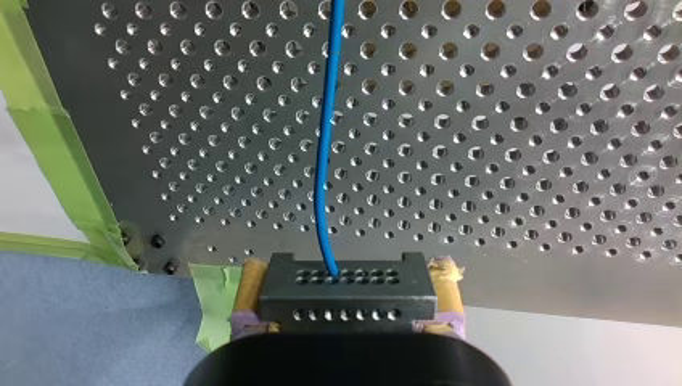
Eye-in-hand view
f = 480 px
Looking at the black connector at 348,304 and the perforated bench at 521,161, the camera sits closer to the black connector.
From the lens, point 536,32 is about 23.0 cm away.
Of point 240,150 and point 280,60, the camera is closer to point 280,60.
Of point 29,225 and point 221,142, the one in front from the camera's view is point 221,142.
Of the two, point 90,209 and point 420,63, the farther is point 90,209.
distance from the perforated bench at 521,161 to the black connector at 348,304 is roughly 20.7 cm
